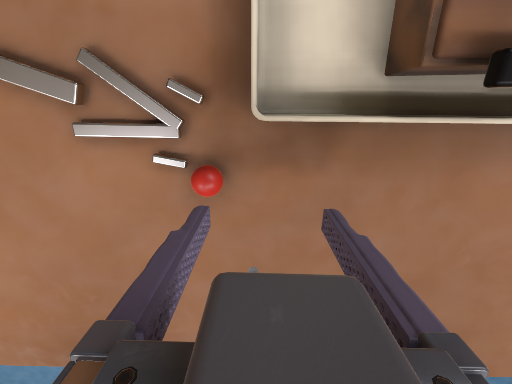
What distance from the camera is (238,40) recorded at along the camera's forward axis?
17.7cm

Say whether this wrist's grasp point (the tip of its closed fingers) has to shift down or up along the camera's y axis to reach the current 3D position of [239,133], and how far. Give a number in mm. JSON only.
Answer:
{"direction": "up", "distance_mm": 70}

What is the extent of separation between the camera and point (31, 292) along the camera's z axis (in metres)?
0.26

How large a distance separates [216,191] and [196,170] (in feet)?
0.08

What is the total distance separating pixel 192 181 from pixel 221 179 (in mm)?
24

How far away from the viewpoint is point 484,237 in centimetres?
23.3

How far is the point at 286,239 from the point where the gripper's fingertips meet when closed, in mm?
79

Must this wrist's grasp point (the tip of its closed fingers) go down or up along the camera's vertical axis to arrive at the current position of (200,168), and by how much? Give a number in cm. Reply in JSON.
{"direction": "up", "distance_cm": 3.8}

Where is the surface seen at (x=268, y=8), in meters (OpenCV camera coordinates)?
(0.009, -0.133, 0.167)

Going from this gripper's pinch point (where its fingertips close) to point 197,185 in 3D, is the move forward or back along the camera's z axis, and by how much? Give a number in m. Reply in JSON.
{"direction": "forward", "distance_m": 0.023}

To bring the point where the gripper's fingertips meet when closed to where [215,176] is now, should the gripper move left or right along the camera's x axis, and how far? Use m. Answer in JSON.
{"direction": "left", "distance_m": 0.041}

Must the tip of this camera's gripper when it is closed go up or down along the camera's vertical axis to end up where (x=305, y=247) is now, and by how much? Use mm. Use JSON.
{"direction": "down", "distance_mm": 39}

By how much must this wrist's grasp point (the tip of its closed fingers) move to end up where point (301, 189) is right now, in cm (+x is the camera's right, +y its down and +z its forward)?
(3.6, -2.1, 5.0)

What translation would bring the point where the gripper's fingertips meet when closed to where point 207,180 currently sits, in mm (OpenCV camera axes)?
(-47, -28, 21)

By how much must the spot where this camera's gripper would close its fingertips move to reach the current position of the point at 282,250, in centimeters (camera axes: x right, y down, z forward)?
(2.0, 4.2, 7.3)

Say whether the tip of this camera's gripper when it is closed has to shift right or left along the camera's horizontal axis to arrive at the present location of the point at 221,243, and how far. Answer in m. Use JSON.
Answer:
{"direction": "left", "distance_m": 0.043}

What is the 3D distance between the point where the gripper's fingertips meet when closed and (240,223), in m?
0.07

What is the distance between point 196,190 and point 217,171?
24 mm

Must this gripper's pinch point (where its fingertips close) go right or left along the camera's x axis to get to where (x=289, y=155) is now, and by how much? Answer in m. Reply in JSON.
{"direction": "right", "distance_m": 0.023}

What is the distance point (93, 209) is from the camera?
0.23 metres
